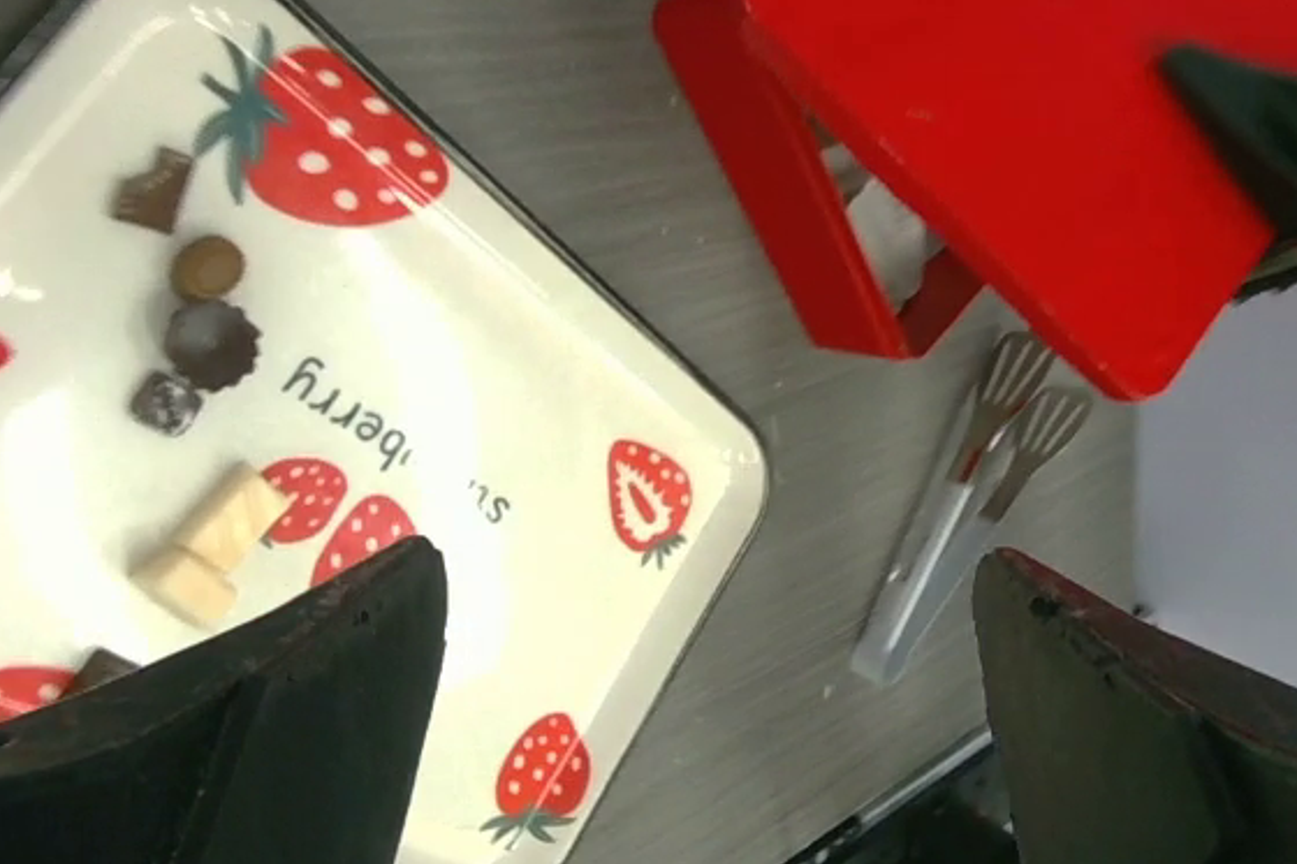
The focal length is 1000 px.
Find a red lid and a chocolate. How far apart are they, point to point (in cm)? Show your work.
Red lid: pixel (971, 5), depth ≈ 33.3 cm
Chocolate: pixel (207, 334), depth ≈ 32.6 cm
Offset in the image plane ≈ 27.5 cm
Depth offset = 33.3 - 32.6 = 0.7 cm
Straight-line distance = √(offset in the image plane² + depth offset²) = √(27.5² + 0.7²) = 27.5 cm
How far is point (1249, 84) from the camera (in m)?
0.354
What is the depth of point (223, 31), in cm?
32.7
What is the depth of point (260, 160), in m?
0.343
